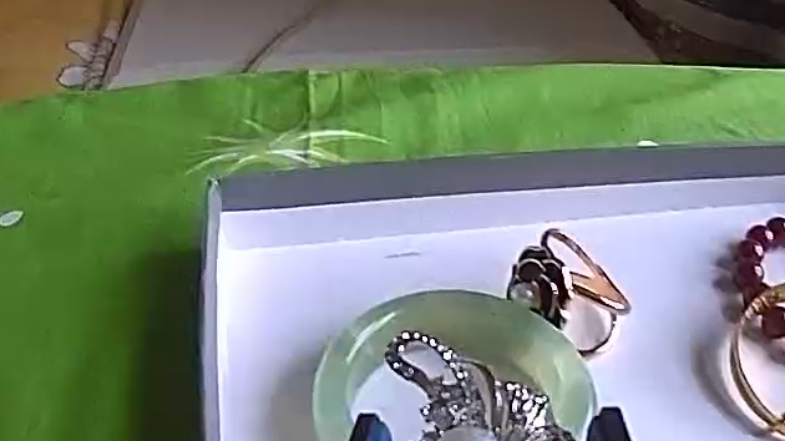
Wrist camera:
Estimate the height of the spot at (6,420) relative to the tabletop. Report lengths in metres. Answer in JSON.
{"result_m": 0.000}
